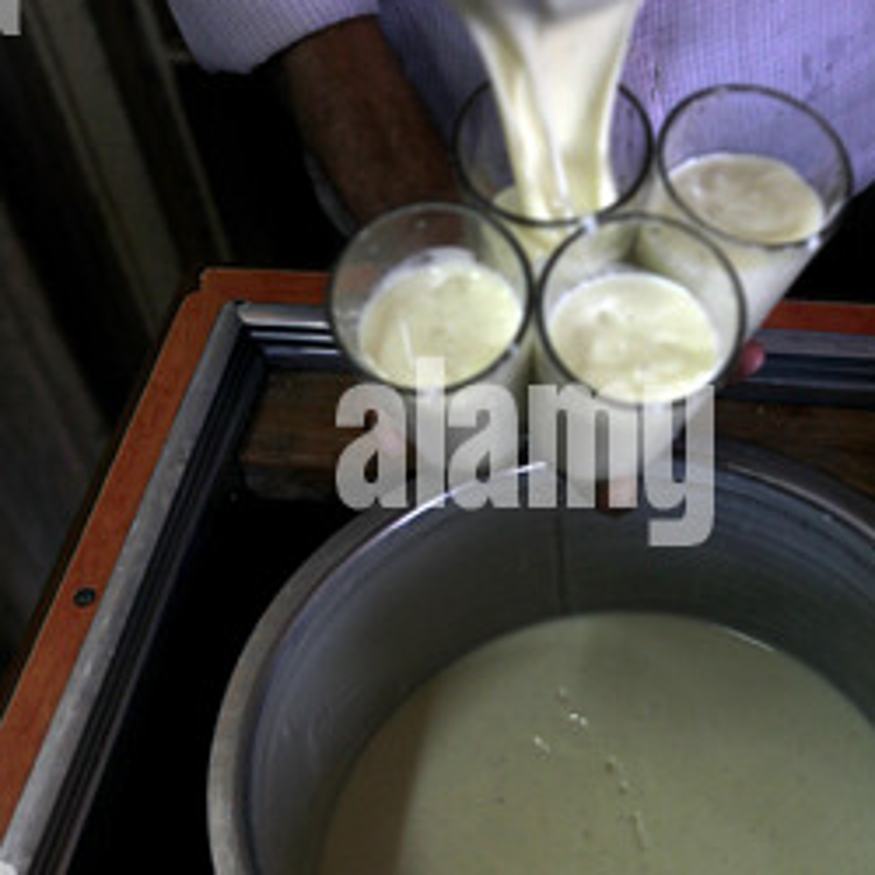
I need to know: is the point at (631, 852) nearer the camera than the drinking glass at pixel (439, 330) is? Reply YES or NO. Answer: NO
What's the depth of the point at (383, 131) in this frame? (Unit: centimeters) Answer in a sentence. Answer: From the viewpoint of this photo, the point at (383, 131) is 112.9 cm away.
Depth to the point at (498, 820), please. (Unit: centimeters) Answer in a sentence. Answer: Seen from the camera, the point at (498, 820) lies at a depth of 106.9 cm.
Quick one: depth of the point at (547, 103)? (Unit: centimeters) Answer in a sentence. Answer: The distance from the camera to the point at (547, 103) is 84.9 cm.
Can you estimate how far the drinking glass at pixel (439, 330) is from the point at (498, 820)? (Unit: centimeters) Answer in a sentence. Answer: The straight-line distance between the point at (498, 820) and the drinking glass at pixel (439, 330) is 27.8 cm.
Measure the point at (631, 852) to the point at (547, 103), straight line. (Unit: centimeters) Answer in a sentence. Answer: Measured point to point, the point at (631, 852) and the point at (547, 103) are 37.5 cm apart.
